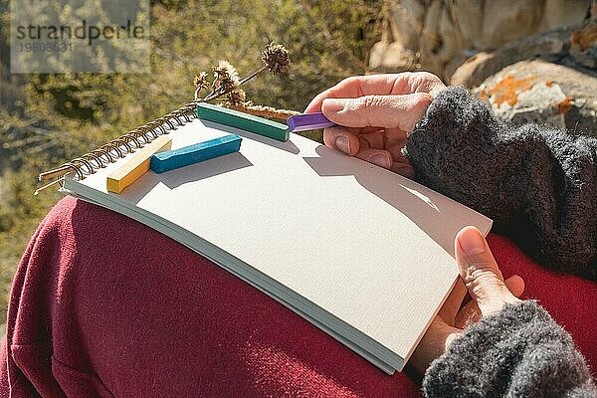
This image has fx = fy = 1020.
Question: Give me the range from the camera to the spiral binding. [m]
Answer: 0.579

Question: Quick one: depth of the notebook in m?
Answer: 0.525

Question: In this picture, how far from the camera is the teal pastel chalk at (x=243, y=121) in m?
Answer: 0.609

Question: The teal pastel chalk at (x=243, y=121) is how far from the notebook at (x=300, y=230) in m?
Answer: 0.110

